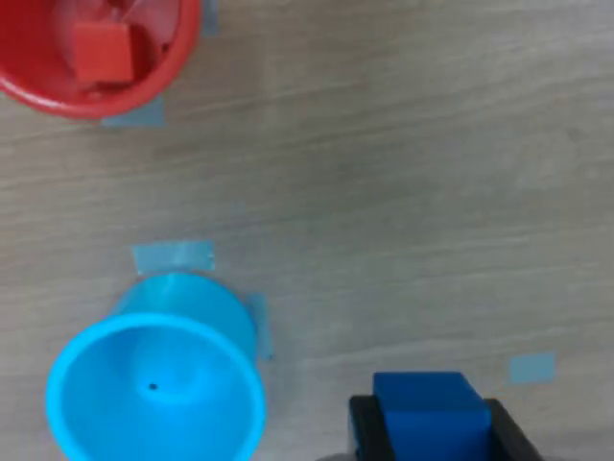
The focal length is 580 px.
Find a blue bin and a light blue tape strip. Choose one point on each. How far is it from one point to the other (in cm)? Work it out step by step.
Blue bin: pixel (158, 381), depth ≈ 34.6 cm
Light blue tape strip: pixel (533, 367), depth ≈ 35.6 cm
Offset across the image ≈ 22.3 cm
Depth offset = 35.6 − 34.6 = 1.0 cm
Total distance = √(offset across the image² + depth offset²) = √(22.3² + 1.0²) = 22.3 cm
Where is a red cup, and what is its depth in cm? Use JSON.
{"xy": [39, 66], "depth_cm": 26.2}
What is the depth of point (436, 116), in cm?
30.9
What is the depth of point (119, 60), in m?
0.265
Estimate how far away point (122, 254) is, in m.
0.328
